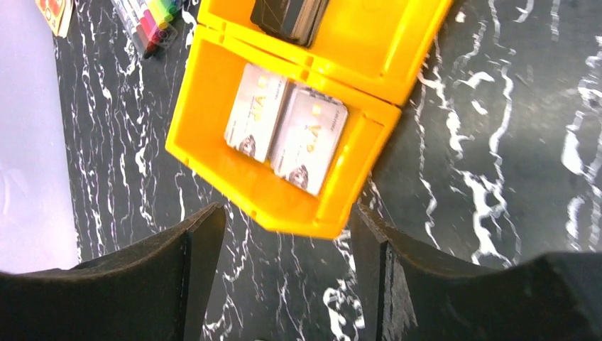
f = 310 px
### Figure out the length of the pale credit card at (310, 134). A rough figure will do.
About 3 in.

